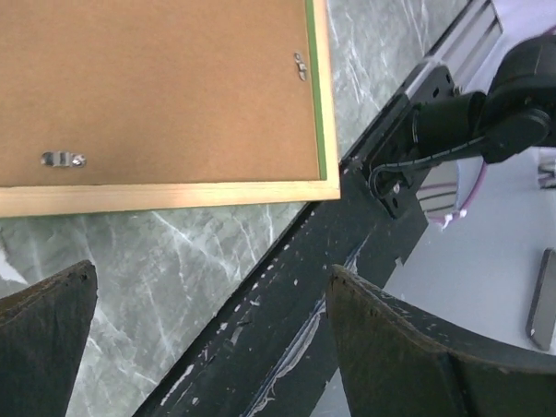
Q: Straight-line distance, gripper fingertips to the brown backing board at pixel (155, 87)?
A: ~14.6 cm
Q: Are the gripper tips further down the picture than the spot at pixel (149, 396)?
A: no
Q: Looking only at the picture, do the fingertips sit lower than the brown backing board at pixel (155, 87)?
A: yes
